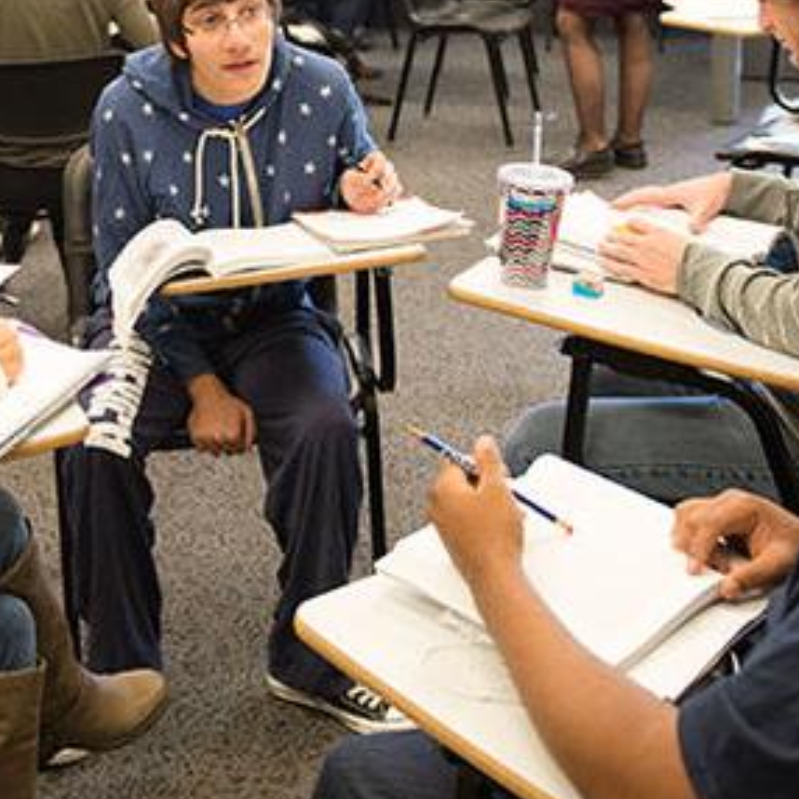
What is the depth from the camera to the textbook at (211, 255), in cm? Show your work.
Opposite edges: (110, 330), (322, 243)
True size parallel to the image plane ≈ 33.8 cm
Size in pixels = √((322 − 110)² + (330 − 243)²) = 229 px
Focal length ≈ 1610 px
Depth = focal length × true size / size in pixels = 1610 × 33.8 / 229 = 237.6 cm
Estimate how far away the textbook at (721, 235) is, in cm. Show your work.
Opposite edges: (560, 219), (766, 255)
True size parallel to the image plane ≈ 32.5 cm
Size in pixels = √((766 − 560)² + (255 − 219)²) = 209 px
Depth = focal length × true size / size in pixels = 1610 × 32.5 / 209 = 250.4 cm
